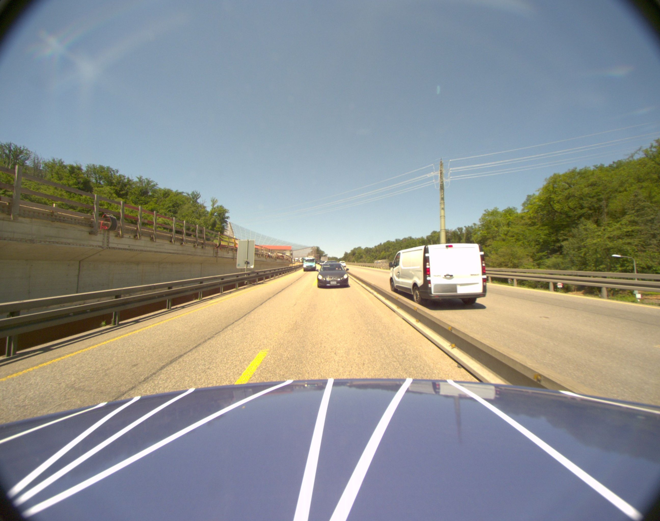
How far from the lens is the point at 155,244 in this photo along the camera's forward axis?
520 inches

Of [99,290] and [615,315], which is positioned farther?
[99,290]

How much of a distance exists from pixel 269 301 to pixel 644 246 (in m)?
56.2

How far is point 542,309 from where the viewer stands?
23.8 feet

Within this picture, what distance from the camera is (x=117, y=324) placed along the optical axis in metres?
6.29

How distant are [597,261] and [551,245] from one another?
2357 cm

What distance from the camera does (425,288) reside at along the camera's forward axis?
6.76 metres

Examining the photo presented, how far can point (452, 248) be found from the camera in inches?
215

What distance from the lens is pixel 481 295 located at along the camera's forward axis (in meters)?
5.12

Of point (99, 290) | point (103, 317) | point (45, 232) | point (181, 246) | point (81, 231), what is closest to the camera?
point (103, 317)

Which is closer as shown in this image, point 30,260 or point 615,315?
point 615,315

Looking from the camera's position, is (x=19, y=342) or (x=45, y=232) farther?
(x=45, y=232)

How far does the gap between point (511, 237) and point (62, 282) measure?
83.0 meters

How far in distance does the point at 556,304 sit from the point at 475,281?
5136 mm

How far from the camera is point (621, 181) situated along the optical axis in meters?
45.0

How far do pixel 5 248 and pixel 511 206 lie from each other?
93.4 metres

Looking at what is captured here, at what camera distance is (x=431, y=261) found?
20.8 feet

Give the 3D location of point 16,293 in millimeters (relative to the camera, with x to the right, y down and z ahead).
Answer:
(-10947, 1064, 8056)

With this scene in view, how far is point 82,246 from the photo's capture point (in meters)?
9.24

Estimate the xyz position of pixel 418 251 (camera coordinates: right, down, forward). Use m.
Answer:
(2.87, -0.36, 7.59)

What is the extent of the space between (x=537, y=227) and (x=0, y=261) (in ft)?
303

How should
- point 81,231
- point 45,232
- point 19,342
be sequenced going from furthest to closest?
point 81,231 > point 45,232 > point 19,342

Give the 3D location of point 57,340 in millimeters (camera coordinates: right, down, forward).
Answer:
(-6379, 1801, 5405)
